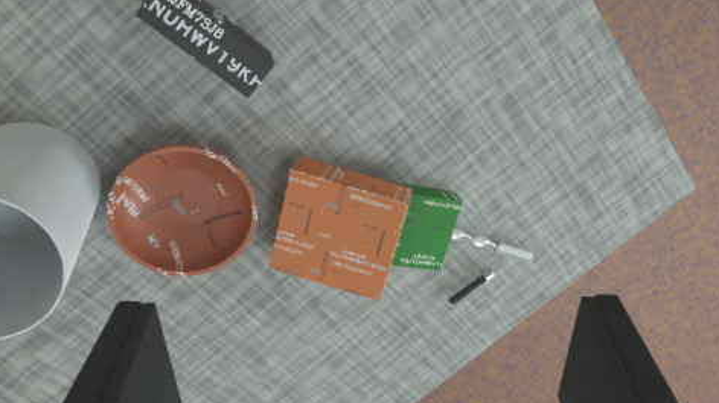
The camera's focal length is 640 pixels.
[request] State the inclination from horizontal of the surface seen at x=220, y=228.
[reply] about 34 degrees
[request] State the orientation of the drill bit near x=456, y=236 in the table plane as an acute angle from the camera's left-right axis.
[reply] about 23 degrees
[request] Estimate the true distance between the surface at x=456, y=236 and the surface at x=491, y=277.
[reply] about 2.0 inches
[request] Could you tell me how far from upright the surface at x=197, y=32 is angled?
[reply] about 90 degrees
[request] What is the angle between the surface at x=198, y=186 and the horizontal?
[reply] about 0 degrees
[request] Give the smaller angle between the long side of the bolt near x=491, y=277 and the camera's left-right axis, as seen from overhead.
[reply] about 36 degrees
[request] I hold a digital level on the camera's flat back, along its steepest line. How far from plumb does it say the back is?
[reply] about 63 degrees
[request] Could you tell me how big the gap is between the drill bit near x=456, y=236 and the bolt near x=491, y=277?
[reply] about 0.6 inches
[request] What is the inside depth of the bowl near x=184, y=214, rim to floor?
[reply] about 1.1 inches
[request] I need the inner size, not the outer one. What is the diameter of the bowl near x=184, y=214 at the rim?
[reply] about 3.5 inches
